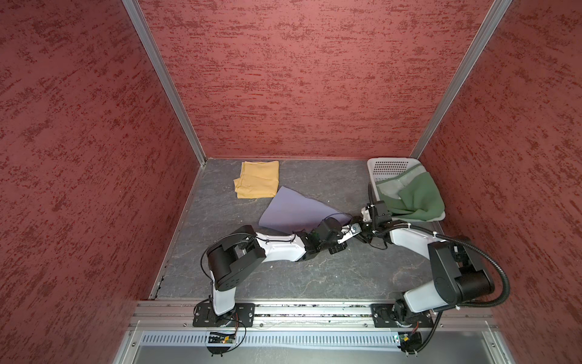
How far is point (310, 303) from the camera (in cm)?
78.6
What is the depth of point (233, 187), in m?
1.09
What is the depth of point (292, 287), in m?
0.82
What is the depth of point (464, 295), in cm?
44.1
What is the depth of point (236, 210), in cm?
103.2
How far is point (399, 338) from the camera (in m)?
0.72
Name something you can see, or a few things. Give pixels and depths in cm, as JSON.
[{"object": "white plastic basket", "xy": [379, 169], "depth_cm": 114.4}]
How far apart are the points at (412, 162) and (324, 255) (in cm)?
65.6
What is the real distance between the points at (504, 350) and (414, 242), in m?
0.54
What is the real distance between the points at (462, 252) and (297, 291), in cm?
54.3
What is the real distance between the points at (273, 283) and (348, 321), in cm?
28.9
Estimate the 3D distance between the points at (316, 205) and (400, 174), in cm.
49.9
